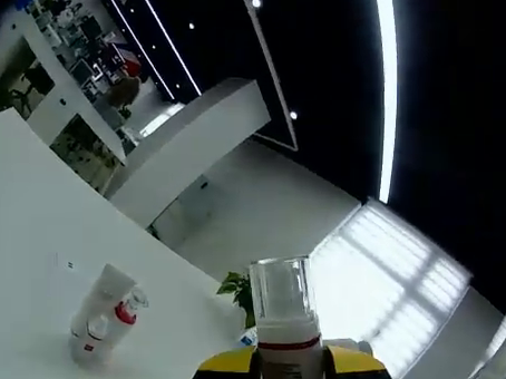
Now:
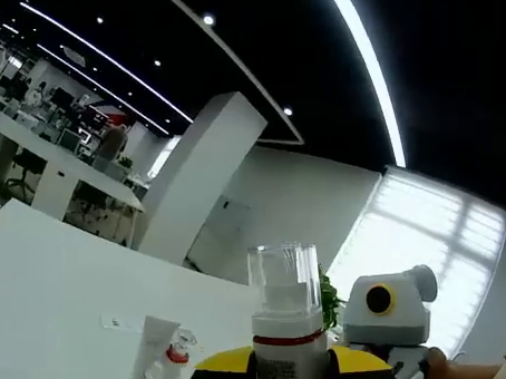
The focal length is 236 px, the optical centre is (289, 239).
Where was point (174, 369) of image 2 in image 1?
[120, 328]
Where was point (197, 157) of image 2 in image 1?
[193, 131]
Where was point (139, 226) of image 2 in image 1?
[117, 179]
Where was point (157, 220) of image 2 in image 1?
[135, 178]
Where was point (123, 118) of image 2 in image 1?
[137, 68]
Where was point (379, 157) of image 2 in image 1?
[364, 187]
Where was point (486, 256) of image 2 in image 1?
[439, 309]
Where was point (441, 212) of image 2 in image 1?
[407, 255]
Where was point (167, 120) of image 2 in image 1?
[177, 85]
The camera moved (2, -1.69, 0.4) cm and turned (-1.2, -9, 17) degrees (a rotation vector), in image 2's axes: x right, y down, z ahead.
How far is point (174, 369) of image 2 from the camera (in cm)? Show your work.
Same point in image 1: (120, 328)
Lens distortion: too large to triangulate
Estimated depth ≈ 31.2 cm
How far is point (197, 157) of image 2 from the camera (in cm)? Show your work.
Same point in image 1: (193, 131)
Lens distortion: too large to triangulate
Estimated depth ≈ 244.1 cm
